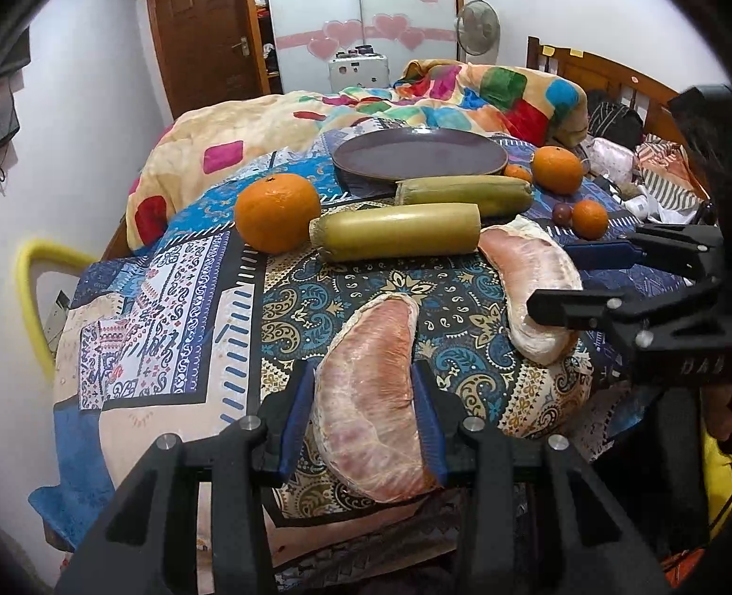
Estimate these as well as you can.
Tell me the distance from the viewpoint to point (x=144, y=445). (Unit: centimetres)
About 11.0 cm from the camera.
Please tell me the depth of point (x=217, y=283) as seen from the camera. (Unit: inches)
I'd say 7.7 in.
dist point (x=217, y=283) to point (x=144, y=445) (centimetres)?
I get 12.8 cm.
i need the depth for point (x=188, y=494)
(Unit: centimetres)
Around 5.4 cm.
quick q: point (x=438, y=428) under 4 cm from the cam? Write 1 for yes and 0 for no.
0
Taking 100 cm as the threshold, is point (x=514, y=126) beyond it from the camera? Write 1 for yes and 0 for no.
0
